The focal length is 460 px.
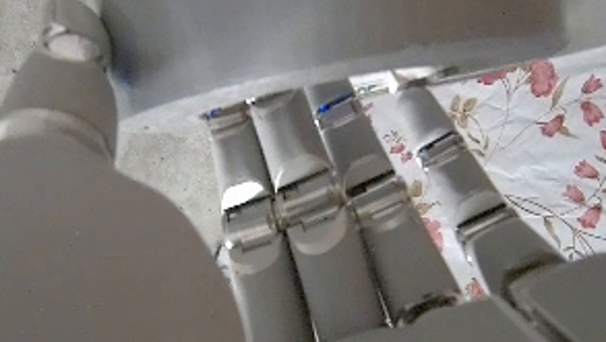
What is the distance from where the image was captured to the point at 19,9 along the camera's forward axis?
0.689 m

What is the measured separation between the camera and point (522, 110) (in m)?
0.604

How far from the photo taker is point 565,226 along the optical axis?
543 millimetres

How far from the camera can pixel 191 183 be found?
1.021 meters

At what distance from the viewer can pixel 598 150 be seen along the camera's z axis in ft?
1.776

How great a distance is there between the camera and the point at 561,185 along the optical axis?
0.556m
